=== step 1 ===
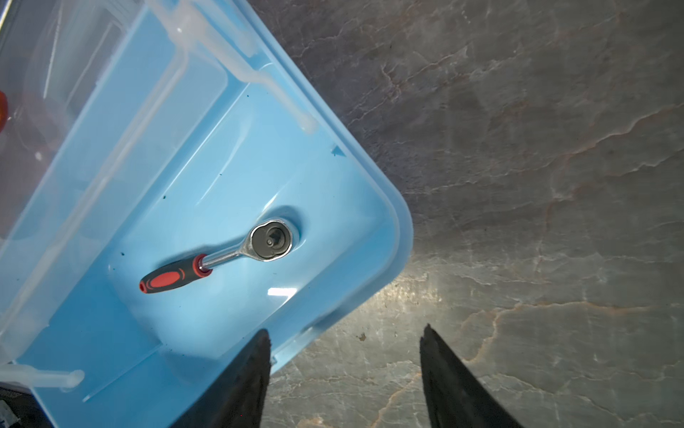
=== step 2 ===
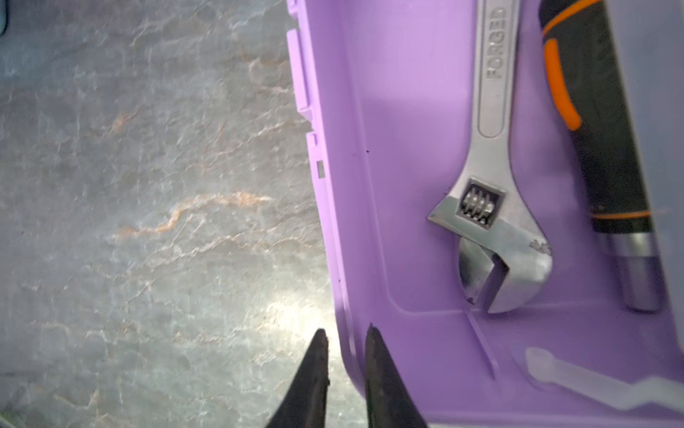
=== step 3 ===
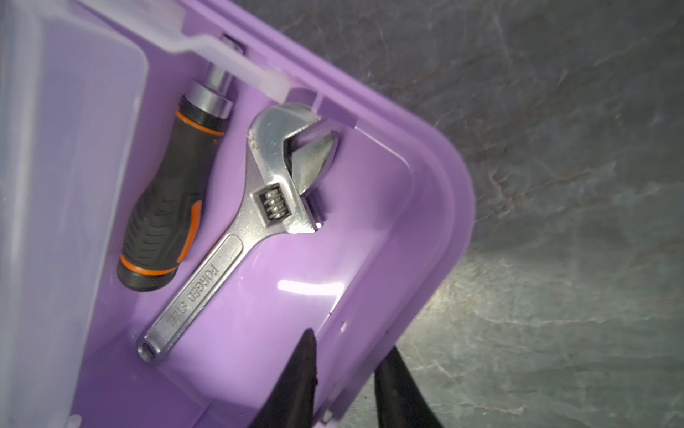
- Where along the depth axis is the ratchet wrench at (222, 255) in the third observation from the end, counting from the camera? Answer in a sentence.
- The depth is 18.9 centimeters.
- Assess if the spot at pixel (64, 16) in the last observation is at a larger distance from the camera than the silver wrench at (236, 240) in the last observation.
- No.
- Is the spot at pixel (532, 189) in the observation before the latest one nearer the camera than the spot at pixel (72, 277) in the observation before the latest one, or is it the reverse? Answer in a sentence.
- The spot at pixel (532, 189) in the observation before the latest one is the nearer one.
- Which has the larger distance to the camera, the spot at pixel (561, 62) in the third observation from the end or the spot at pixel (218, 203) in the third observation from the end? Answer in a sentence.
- The spot at pixel (218, 203) in the third observation from the end is more distant.
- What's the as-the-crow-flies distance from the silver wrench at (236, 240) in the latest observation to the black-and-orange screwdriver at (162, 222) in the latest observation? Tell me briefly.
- Just about 3.7 centimeters.
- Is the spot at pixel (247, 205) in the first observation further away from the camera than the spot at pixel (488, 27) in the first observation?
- Yes.
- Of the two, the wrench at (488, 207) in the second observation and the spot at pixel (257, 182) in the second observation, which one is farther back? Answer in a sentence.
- The spot at pixel (257, 182) in the second observation sits farther back.
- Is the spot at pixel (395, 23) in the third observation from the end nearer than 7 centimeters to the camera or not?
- No.
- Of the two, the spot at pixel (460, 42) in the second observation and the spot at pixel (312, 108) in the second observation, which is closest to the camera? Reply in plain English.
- Going with the spot at pixel (312, 108) in the second observation.
